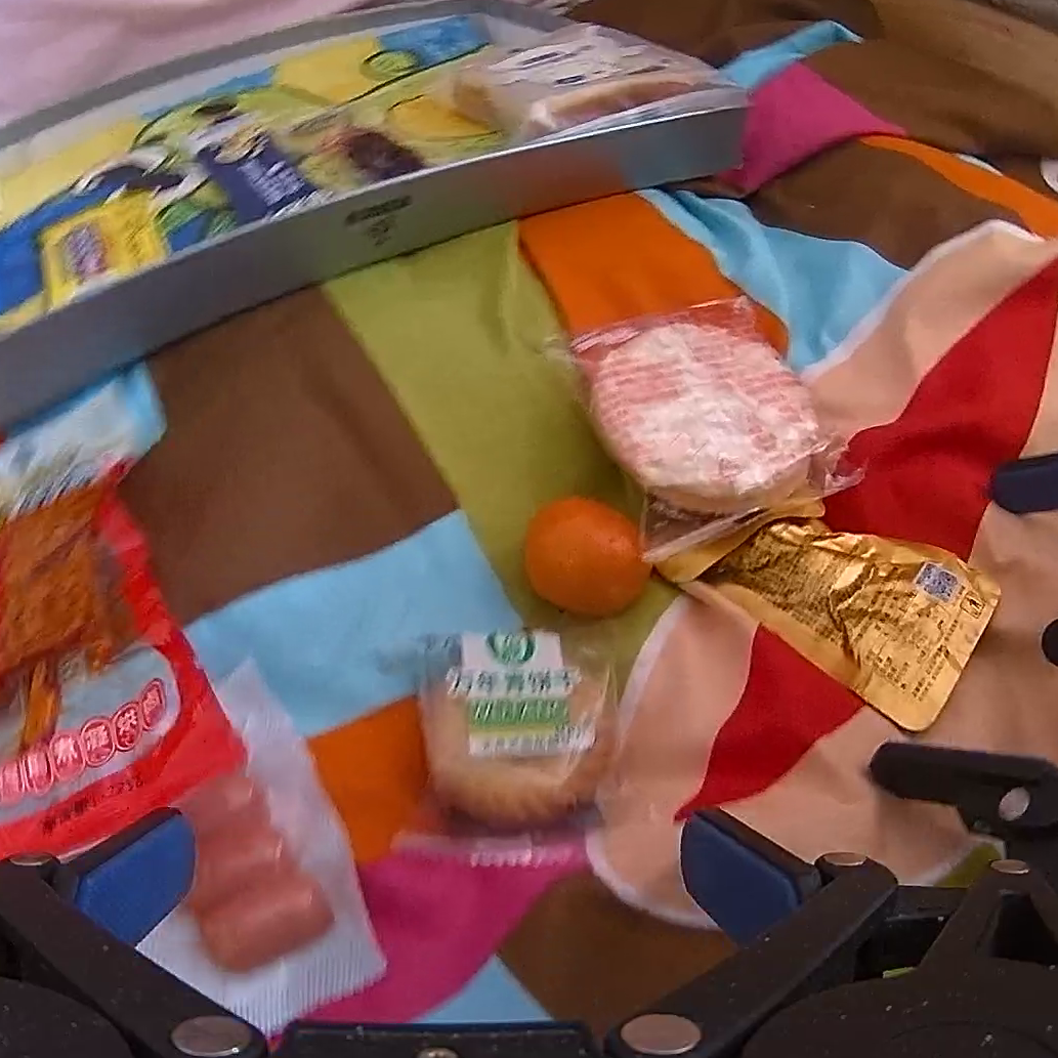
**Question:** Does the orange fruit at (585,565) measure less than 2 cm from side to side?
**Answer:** Nope.

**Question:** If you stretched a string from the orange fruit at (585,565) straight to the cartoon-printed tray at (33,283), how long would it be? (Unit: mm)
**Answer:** 260

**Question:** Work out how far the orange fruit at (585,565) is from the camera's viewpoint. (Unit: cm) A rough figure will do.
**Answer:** 21

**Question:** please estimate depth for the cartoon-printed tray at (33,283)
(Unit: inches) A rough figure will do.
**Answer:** 11

